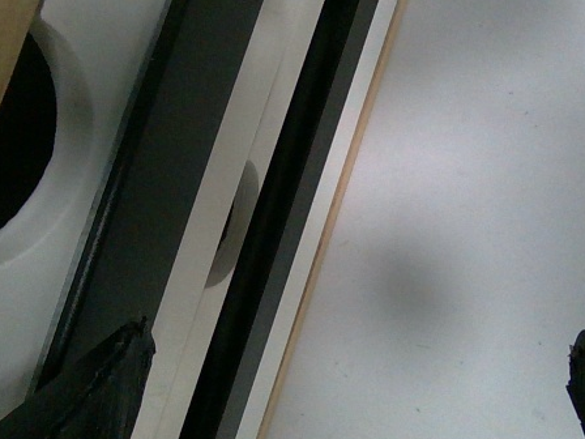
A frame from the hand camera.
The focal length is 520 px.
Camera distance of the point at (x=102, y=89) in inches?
3.7
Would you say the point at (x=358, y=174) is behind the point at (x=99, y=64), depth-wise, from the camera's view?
Yes
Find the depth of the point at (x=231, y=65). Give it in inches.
4.8
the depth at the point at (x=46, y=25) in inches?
3.2
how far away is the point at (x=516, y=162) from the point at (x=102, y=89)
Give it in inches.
8.3
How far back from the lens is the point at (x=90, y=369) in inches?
3.3
